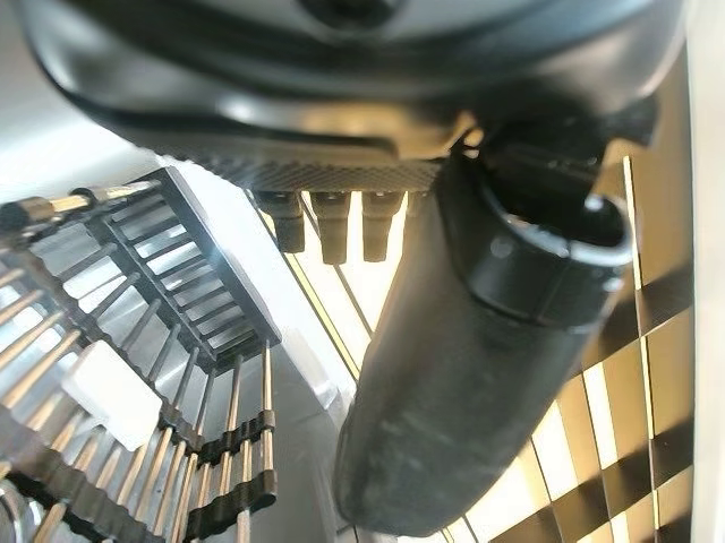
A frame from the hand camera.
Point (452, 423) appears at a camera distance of 7 cm.
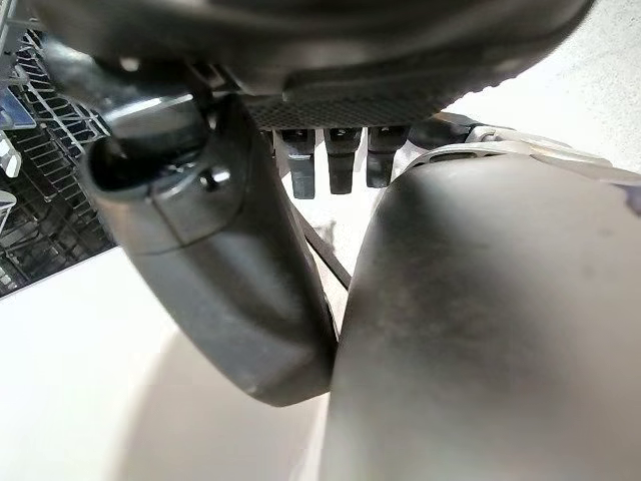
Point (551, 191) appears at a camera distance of 8 cm.
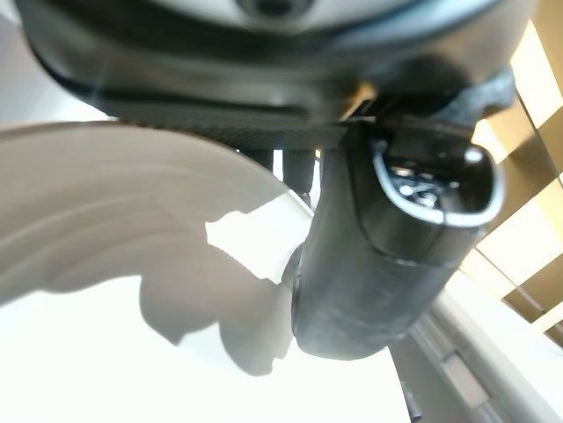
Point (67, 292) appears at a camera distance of 8 cm.
